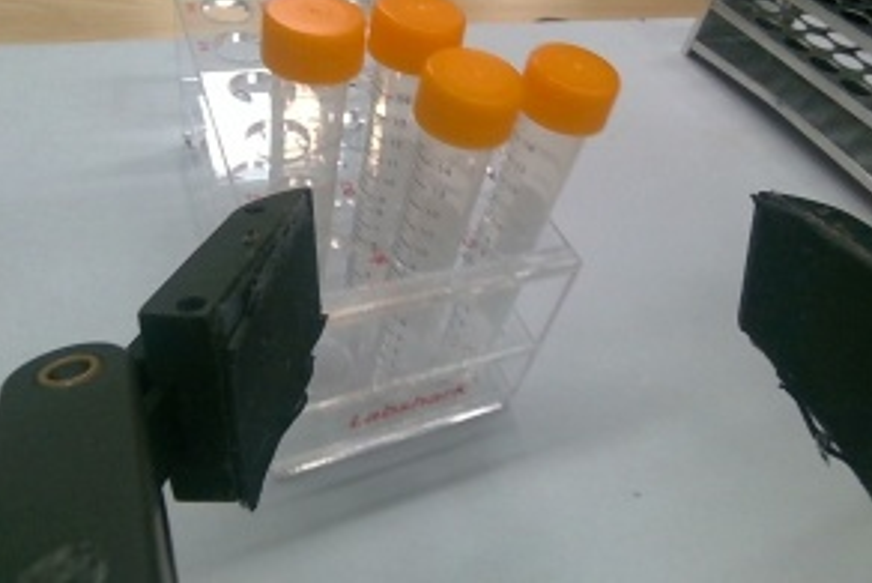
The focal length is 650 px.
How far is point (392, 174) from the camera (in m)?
0.162
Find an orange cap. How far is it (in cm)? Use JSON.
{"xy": [315, 22], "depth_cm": 12.7}
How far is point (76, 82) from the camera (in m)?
0.285
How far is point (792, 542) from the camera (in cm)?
20.1
